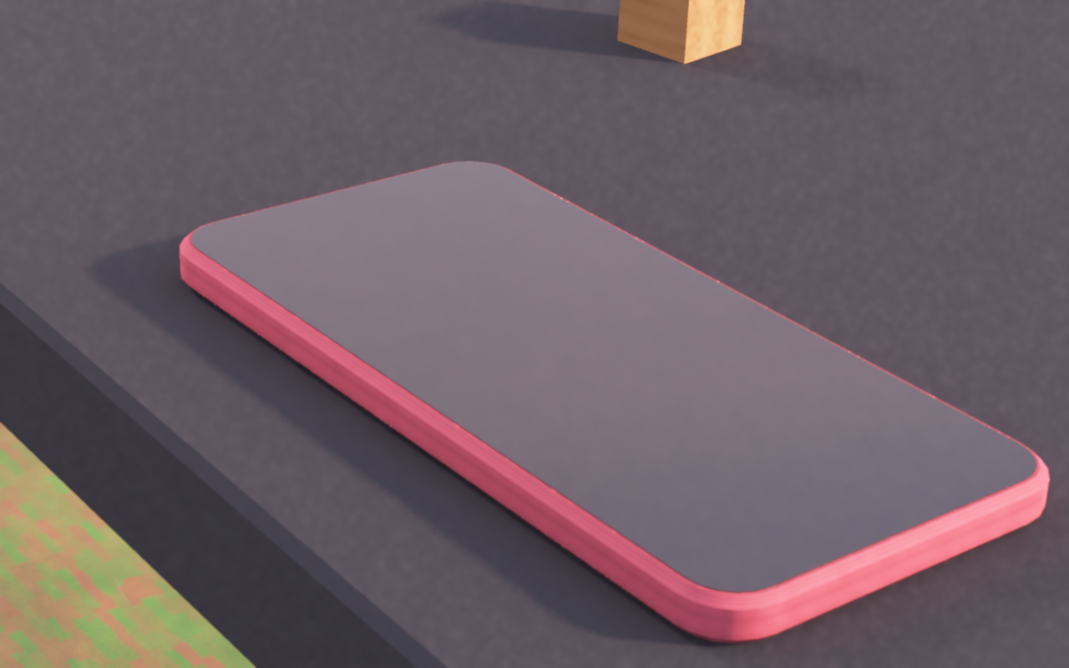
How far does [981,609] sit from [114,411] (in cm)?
14.6

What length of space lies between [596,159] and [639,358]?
10.7 centimetres

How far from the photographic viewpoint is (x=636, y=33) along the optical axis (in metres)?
0.554

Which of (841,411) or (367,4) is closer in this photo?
(841,411)

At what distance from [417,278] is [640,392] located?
0.055m

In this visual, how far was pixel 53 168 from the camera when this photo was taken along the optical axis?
475mm

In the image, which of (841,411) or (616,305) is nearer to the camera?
(841,411)

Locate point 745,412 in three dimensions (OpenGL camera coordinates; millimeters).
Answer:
(34, -12, -378)

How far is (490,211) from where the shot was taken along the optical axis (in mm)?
445

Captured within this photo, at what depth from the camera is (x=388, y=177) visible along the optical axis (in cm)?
47.9

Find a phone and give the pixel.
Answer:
(619, 396)

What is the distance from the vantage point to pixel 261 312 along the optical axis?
407 mm

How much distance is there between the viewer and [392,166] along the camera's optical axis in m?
0.484

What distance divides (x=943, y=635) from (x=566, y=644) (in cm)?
5.4

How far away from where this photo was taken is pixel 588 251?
430mm

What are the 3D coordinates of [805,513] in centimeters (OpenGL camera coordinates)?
(4.0, -2.7, -35.0)

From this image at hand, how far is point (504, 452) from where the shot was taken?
0.362m

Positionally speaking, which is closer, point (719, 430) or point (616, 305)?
point (719, 430)
